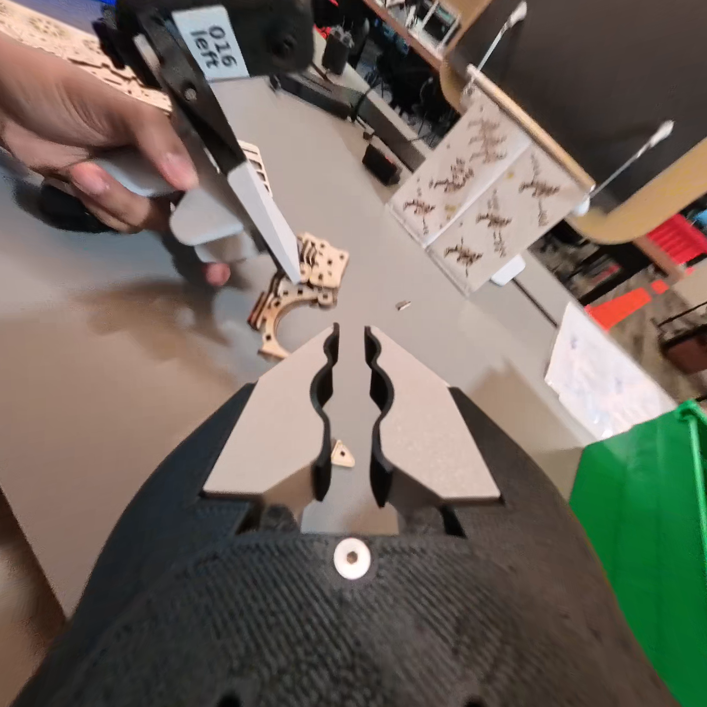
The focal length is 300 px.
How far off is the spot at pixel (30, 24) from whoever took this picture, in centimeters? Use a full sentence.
The picture puts the spot at pixel (30, 24) at a depth of 26.2 centimetres.
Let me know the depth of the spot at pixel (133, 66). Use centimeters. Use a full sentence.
The distance from the camera to the spot at pixel (133, 66) is 18.7 centimetres.
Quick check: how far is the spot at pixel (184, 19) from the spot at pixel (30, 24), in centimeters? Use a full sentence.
The 3D distance between the spot at pixel (184, 19) and the spot at pixel (30, 24) comes to 23.1 centimetres.
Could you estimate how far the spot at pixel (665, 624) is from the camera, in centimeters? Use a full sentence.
The range from the camera to the spot at pixel (665, 624) is 15.0 centimetres.
